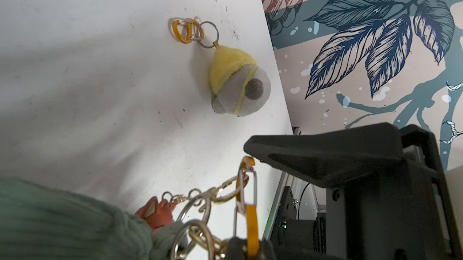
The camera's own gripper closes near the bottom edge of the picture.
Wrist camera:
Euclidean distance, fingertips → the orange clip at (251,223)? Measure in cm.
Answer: 1.0 centimetres
